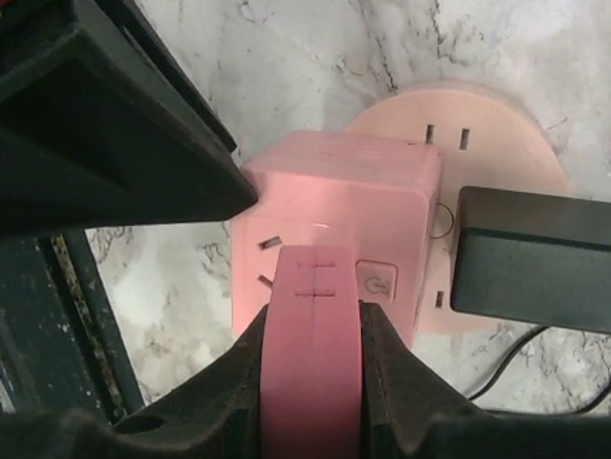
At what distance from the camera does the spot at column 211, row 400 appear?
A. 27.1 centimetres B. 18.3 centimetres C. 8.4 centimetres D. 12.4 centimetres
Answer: C
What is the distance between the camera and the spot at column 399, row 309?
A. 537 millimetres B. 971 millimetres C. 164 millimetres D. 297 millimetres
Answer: C
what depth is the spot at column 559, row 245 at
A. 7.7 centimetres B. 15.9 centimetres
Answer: B
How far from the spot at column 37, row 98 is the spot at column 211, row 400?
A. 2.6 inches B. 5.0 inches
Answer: A
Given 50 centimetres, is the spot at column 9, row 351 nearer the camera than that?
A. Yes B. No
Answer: A
